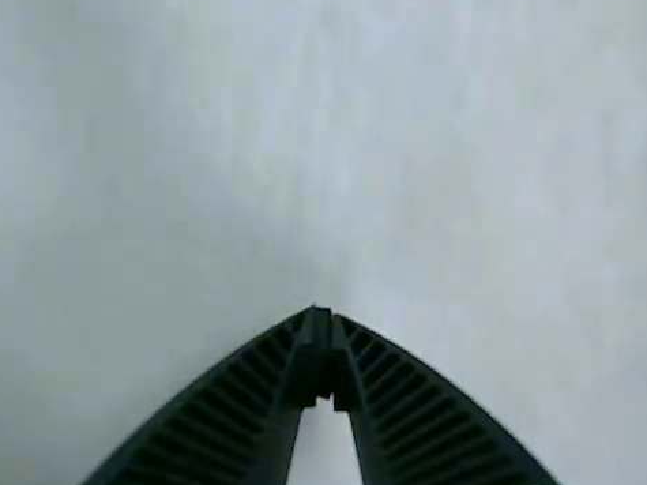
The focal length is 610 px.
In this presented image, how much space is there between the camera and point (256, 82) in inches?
6.70

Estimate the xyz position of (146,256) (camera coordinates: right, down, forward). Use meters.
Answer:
(-0.048, 0.004, 0.172)

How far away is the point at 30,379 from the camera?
0.572 ft

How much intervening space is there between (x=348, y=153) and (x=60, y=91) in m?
0.081

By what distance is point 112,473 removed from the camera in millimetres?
89

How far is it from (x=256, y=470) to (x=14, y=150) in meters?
0.129

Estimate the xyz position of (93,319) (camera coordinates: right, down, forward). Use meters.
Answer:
(-0.063, 0.021, 0.173)

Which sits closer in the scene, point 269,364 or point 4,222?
point 269,364

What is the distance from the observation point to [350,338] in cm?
12.3

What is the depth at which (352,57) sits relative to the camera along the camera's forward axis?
0.552 feet

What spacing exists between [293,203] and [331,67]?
3.9cm

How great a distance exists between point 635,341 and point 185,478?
0.423 ft

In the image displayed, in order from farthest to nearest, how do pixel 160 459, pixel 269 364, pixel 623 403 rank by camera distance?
pixel 623 403 → pixel 269 364 → pixel 160 459

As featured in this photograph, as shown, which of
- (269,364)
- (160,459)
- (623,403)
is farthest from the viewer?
(623,403)

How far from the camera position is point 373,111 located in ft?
0.550

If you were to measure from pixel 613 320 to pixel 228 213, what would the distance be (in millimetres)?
110

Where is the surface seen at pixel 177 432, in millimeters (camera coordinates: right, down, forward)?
(-23, 30, 98)

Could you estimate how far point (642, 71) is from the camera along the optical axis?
0.164 metres

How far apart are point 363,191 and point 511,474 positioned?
9.4 centimetres

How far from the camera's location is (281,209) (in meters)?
0.169

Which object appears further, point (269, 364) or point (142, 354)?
point (142, 354)

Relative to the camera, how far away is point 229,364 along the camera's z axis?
11.4 centimetres
